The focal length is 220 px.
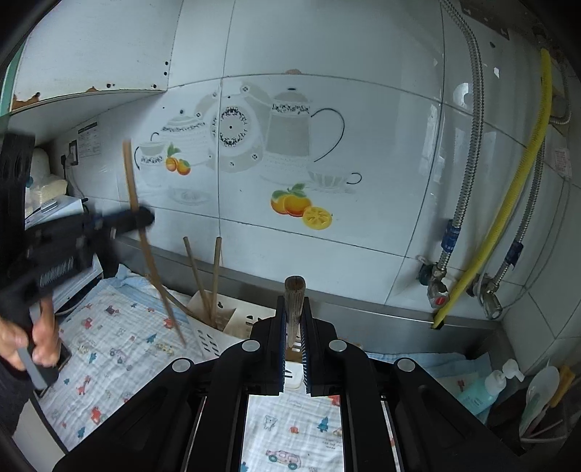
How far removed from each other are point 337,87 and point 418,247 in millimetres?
272

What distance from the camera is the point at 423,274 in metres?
0.329

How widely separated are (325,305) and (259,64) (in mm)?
421

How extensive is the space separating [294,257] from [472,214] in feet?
1.042

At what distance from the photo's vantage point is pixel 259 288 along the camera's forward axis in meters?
0.419

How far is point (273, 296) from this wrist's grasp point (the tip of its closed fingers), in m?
0.294

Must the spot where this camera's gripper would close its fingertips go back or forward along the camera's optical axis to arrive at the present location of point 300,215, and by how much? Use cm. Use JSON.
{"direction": "forward", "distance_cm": 22.5}

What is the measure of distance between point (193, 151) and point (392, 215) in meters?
0.349

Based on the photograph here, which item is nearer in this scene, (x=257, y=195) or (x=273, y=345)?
(x=273, y=345)

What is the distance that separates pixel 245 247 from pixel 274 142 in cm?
19.8

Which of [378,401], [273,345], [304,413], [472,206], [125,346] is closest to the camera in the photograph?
[378,401]

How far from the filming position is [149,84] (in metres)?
0.249

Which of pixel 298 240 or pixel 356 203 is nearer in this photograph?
pixel 356 203

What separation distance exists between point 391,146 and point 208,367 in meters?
0.318

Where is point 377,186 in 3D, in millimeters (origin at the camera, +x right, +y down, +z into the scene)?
(127, -87, 298)

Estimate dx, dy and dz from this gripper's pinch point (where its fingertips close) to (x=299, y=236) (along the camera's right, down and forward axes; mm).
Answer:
(15, -54, 241)

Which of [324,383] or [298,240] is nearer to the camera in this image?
[324,383]

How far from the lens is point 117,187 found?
438mm

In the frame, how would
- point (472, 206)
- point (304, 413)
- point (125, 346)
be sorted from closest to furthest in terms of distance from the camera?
1. point (472, 206)
2. point (304, 413)
3. point (125, 346)

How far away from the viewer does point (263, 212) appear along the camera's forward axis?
1.205ft

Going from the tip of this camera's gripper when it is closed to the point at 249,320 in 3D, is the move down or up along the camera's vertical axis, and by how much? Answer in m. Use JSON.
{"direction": "down", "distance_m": 0.083}

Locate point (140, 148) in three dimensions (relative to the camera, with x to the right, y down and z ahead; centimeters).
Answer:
(-32.0, -21.2, 36.6)

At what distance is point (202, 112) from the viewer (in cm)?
30.6

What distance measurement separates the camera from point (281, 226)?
0.371 meters

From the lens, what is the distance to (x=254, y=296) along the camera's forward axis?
16.90 inches

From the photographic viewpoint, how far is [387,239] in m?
0.331

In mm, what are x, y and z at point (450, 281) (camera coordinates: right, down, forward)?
(292, 63, 327)
